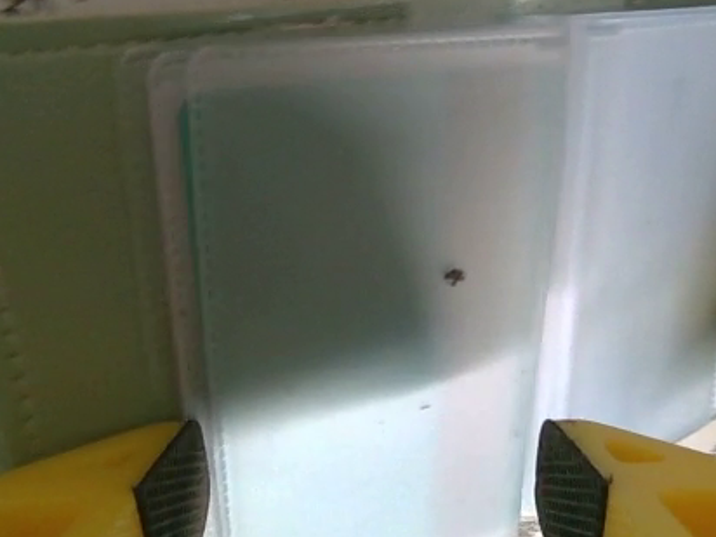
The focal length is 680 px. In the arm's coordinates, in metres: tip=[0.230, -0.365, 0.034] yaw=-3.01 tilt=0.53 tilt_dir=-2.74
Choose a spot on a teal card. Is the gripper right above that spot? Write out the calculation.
Teal card: pixel (372, 377)
Spot straight below the gripper: (336, 409)
Gap right in the image ~ 0.006 m
Gap up in the image ~ 0.003 m
Image right, in the arm's axes = (cos(yaw), sin(yaw)) = (cos(-3.01), sin(-3.01)) = (-0.991, -0.131)
Image up, in the arm's axes = (-sin(yaw), cos(yaw)) = (0.131, -0.991)
Move = gap right * image right + gap up * image up = 0.006 * (-0.991, -0.131) + 0.003 * (0.131, -0.991) = (-0.006, -0.004) m
Goal = tip + move = (0.230, -0.365) + (-0.006, -0.004) = (0.224, -0.369) m
Distance to move = sqrt((-0.006)**2 + (-0.004)**2) = 0.007 m
Lined up (within 0.02 m)? 0.007 < 0.02, so yes
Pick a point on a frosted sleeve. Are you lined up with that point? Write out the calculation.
Frosted sleeve: pixel (668, 186)
Spot straight below the gripper: (336, 409)
Gap right in the image ~ 0.068 m
Gap up in the image ~ 0.025 m
Image right, in the arm's axes = (cos(yaw), sin(yaw)) = (cos(-3.01), sin(-3.01)) = (-0.991, -0.131)
Image up, in the arm's axes = (-sin(yaw), cos(yaw)) = (0.131, -0.991)
Move = gap right * image right + gap up * image up = 0.068 * (-0.991, -0.131) + 0.025 * (0.131, -0.991) = (-0.064, -0.034) m
Goal = tip + move = (0.230, -0.365) + (-0.064, -0.034) = (0.166, -0.399) m
Distance to move = sqrt((-0.064)**2 + (-0.034)**2) = 0.072 m
Lined up (within 0.02 m)? 0.072 >= 0.02, so no
